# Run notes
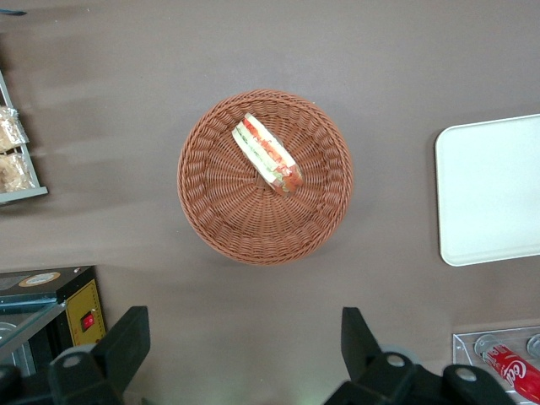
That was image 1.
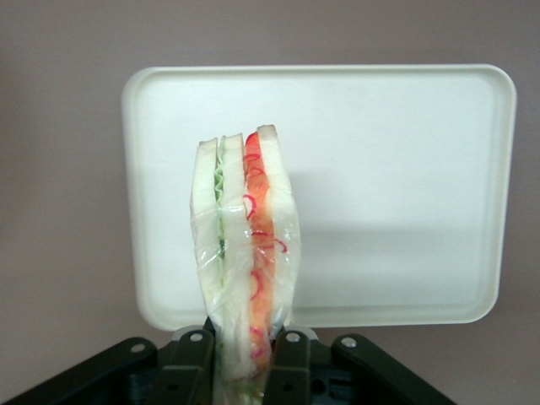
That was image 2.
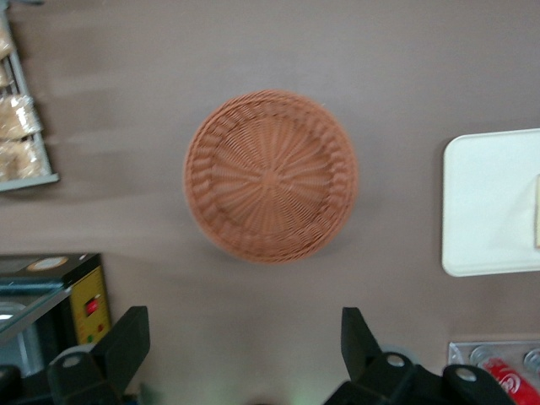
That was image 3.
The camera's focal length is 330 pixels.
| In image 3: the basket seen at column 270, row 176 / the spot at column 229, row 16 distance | 27.9cm |
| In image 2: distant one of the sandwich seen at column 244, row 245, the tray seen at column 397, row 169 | the tray |
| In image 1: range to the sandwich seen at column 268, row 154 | 48.5cm |
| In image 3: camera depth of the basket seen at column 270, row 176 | 59.2cm |
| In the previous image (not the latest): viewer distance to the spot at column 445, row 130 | 32.8cm |
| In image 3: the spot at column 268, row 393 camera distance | 69.9cm |
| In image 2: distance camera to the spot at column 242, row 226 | 14.2cm |
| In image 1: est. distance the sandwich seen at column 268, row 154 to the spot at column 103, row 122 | 31.5cm |
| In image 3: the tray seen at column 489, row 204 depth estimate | 59.8cm |
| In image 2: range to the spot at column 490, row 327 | 36.1cm |
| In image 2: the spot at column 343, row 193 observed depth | 33.6cm |
